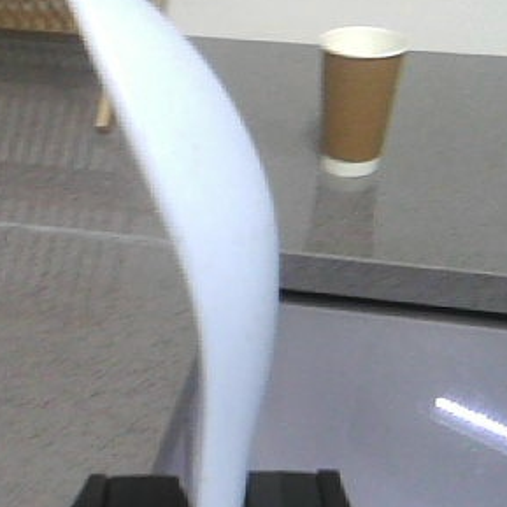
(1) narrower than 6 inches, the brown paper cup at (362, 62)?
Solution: Yep
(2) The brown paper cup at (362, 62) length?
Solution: 5.9 inches
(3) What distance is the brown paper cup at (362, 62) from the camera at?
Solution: 32.5 inches
